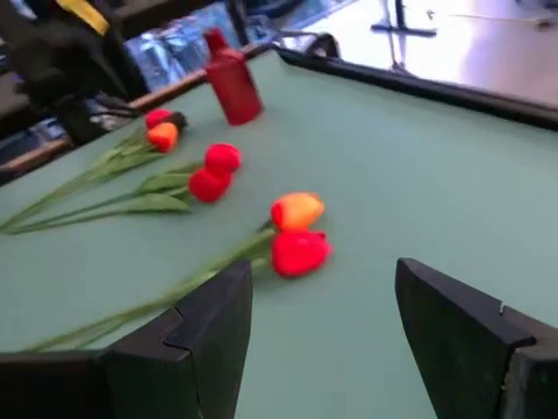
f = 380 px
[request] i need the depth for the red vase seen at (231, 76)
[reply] 20.1 in
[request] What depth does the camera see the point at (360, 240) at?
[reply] 11.9 in
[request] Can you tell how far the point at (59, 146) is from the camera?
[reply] 26.2 in
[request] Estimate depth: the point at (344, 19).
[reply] 150.2 in
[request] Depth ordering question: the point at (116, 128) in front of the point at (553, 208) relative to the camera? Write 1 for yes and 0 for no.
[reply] 0
